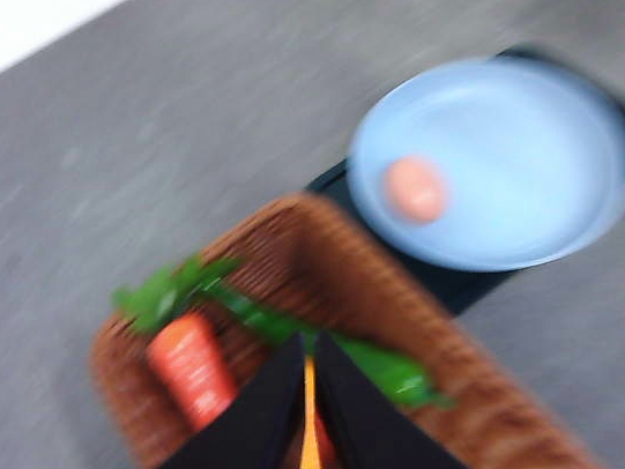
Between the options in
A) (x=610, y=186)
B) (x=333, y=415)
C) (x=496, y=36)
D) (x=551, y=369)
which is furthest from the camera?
(x=496, y=36)

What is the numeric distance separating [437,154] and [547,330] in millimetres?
170

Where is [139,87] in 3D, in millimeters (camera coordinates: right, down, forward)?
(-193, -165, 584)

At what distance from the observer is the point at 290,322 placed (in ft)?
1.216

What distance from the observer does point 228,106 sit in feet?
1.777

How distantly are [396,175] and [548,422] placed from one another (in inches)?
8.01

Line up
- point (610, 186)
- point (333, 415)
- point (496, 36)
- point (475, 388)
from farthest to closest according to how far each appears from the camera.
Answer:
point (496, 36) > point (610, 186) > point (475, 388) > point (333, 415)

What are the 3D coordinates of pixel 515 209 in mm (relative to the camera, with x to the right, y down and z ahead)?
(162, -20, 418)

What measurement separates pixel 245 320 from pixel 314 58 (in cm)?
31.1

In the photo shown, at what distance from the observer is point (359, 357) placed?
13.50 inches

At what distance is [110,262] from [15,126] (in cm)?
24.2

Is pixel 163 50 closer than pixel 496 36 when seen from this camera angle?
No

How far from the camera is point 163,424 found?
1.121 ft

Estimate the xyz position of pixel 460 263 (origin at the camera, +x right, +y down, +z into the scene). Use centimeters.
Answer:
(10.9, 2.2, 38.9)

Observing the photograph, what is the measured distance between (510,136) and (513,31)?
0.139 metres

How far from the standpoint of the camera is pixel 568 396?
0.353 meters

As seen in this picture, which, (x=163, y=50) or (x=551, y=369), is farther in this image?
(x=163, y=50)

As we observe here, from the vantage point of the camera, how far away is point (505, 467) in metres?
0.318

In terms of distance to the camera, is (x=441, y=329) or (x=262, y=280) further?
(x=262, y=280)

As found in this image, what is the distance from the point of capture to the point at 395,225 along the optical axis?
416 mm

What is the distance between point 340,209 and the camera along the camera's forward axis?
1.475 ft

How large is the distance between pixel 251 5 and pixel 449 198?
1.168ft

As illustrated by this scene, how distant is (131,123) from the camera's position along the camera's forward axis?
21.95 inches
